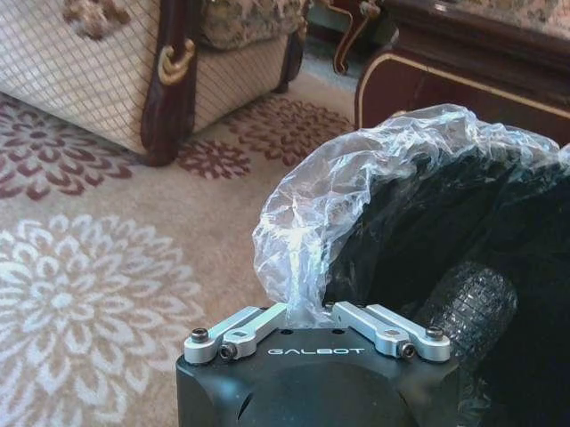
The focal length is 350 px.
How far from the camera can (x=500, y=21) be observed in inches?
23.06

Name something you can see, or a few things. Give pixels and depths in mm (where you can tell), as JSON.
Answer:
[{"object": "dark meshed cylinder", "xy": [468, 308]}, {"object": "armchair", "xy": [116, 71], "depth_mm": 780}, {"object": "crinkly clear liner", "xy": [356, 186]}]

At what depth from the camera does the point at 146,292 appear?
63.9 cm

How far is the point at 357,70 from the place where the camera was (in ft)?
7.129

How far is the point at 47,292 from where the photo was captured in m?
0.596

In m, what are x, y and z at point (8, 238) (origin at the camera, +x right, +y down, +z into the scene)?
(-0.530, 0.040, 0.662)

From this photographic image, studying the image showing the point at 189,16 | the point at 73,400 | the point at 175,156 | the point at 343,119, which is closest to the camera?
the point at 73,400

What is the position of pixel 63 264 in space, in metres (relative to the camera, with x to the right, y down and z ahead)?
(-0.414, 0.087, 0.645)

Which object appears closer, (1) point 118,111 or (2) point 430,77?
(2) point 430,77

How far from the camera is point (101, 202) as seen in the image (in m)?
0.795

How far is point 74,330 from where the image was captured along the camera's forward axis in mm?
555

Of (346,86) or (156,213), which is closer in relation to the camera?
(156,213)

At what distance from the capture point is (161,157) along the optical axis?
0.924 m

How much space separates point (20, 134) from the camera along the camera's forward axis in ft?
3.014

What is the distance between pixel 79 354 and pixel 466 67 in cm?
82.9

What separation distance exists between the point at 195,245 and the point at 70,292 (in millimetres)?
245

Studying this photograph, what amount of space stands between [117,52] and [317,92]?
1116mm

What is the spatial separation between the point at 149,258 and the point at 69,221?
0.199 meters
